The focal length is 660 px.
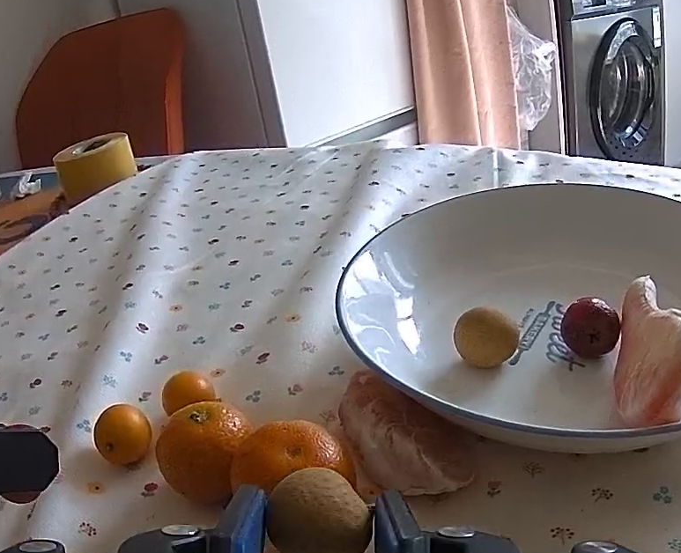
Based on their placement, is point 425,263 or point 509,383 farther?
point 425,263

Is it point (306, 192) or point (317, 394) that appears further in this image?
point (306, 192)

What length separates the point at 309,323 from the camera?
13.10 inches

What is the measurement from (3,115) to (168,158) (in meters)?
0.817

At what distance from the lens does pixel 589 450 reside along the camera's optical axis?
0.663 ft

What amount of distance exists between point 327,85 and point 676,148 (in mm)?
1529

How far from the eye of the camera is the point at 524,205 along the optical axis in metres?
0.354

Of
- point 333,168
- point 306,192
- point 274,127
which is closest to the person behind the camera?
point 306,192

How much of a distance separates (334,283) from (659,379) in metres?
0.203

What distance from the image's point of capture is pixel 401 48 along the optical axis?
1.236 meters

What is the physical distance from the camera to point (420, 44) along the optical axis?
122.9 centimetres

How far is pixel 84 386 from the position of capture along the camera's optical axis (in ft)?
1.005

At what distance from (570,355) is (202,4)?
3.445 ft

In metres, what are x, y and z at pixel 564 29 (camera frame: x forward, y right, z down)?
(1.540, 0.571, -0.644)

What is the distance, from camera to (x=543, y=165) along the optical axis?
0.498 m

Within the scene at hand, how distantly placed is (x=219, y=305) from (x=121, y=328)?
0.059 meters

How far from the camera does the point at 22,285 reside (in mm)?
449

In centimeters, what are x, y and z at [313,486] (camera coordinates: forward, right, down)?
(12.5, -0.5, 4.1)

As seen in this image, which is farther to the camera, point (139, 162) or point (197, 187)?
point (139, 162)

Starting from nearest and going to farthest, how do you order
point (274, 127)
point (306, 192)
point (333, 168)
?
point (306, 192)
point (333, 168)
point (274, 127)

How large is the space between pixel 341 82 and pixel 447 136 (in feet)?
0.897

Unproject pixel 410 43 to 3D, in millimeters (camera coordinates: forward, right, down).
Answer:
(1245, 140, -464)

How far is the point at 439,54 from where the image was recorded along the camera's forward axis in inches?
49.10
